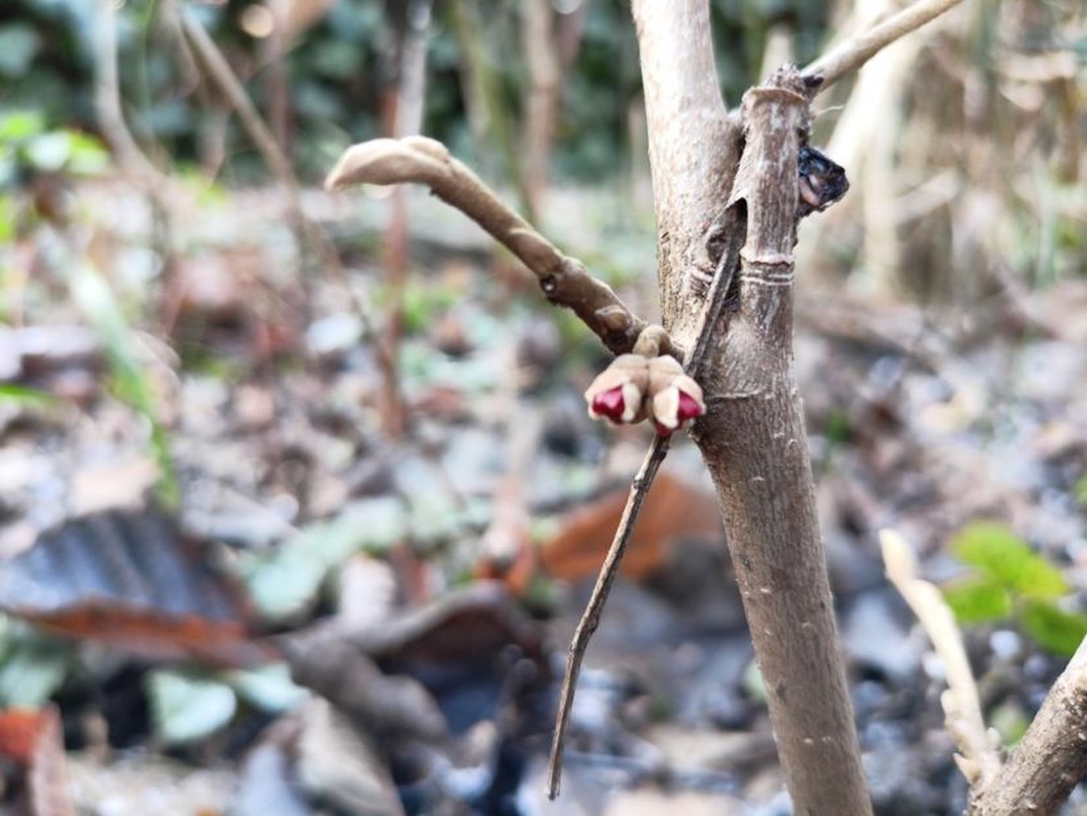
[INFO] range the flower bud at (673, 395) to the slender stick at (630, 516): 17mm.
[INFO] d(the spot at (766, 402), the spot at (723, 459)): 7mm.
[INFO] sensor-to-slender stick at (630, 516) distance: 126mm.
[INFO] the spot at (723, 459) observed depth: 133mm.
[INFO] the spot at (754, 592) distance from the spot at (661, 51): 52mm.
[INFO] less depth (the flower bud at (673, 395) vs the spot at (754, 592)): The flower bud at (673, 395).
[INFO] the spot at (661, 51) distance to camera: 143mm.
